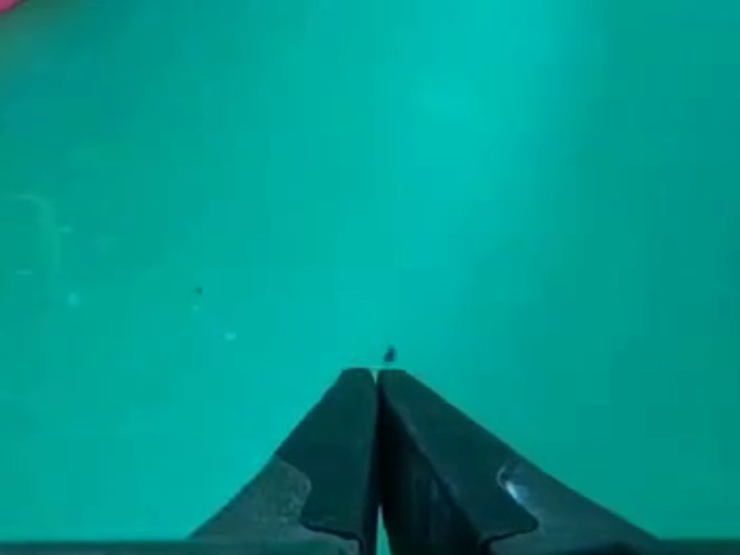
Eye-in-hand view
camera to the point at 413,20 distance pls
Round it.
It's 26 cm away.
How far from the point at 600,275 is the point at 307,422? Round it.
Estimated: 12 cm.
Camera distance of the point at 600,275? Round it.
19 cm, roughly.
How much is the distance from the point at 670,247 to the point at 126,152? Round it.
About 16 cm.
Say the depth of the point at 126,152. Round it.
It's roughly 21 cm from the lens.
